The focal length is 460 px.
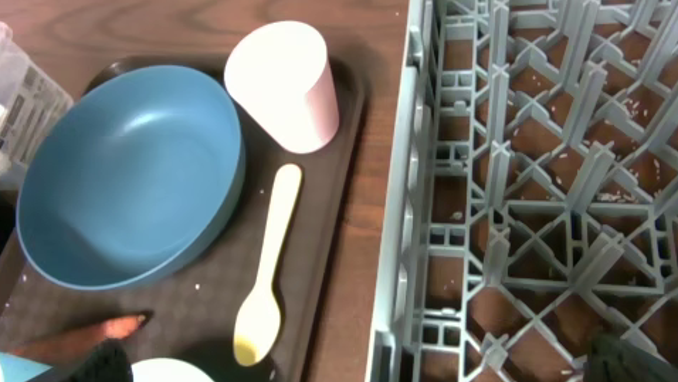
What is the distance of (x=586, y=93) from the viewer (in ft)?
0.903

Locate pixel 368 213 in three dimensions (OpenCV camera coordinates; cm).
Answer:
(2.3, 1.8, 35.6)

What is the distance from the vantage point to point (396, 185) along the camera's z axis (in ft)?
0.818

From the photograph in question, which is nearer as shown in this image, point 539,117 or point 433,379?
point 433,379

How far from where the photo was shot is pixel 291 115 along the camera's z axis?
0.334 m

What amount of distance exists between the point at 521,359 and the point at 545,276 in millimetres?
56

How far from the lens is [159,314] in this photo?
0.361 metres

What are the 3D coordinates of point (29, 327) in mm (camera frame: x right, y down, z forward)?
(-260, 115, 385)

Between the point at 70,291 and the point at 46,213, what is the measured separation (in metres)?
0.070

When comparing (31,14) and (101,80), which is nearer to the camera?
(101,80)

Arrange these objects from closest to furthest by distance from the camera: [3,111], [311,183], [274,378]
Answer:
[274,378]
[311,183]
[3,111]

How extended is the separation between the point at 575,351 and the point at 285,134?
24.9cm

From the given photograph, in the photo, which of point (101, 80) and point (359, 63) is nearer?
point (359, 63)

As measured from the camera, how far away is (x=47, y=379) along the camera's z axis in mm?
74

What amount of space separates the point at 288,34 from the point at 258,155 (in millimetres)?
108

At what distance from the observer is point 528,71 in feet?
1.211

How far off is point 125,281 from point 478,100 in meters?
0.294

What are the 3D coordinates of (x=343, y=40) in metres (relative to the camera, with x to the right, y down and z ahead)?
(0.005, -0.143, 0.442)

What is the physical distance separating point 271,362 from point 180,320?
0.084 m

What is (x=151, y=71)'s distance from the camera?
420 millimetres

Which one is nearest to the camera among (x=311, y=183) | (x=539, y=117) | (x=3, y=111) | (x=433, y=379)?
(x=433, y=379)

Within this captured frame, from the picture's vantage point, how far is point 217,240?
0.377 metres

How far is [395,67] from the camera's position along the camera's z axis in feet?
1.357
